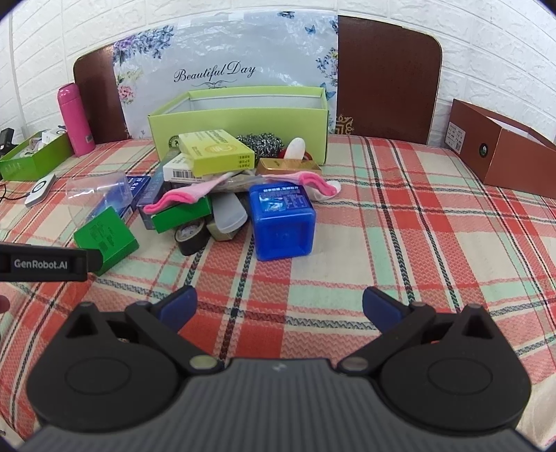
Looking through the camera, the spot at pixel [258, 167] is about 0.300 metres away.
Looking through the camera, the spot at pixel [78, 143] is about 0.481 metres away.
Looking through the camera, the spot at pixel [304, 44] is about 0.382 metres away.
